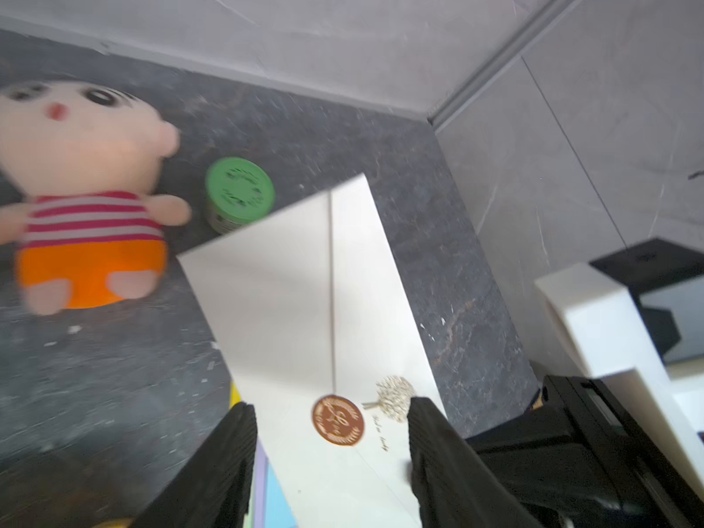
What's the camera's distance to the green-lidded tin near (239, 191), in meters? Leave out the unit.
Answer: 0.297
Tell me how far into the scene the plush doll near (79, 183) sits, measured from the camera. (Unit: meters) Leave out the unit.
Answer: 0.205
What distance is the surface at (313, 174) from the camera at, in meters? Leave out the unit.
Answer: 0.430
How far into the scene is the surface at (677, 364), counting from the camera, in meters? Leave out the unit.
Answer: 0.104
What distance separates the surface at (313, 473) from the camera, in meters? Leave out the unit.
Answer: 0.169
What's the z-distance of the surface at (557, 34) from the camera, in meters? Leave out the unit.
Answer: 0.533
